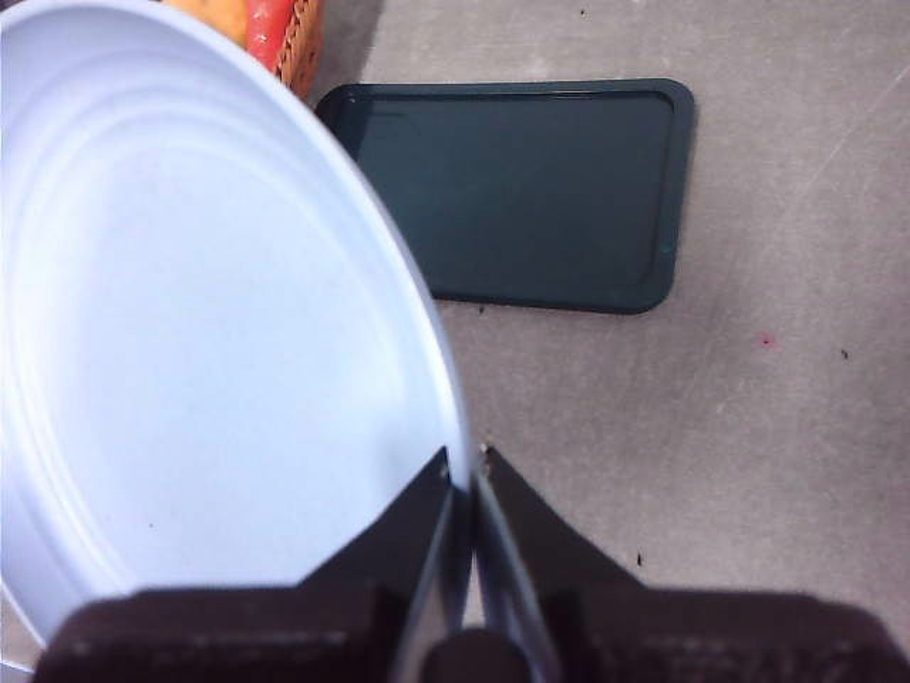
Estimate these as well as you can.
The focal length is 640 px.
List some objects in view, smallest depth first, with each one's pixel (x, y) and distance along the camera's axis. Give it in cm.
1. black rectangular tray: [541, 194]; 40.7 cm
2. orange woven basket: [297, 60]; 42.9 cm

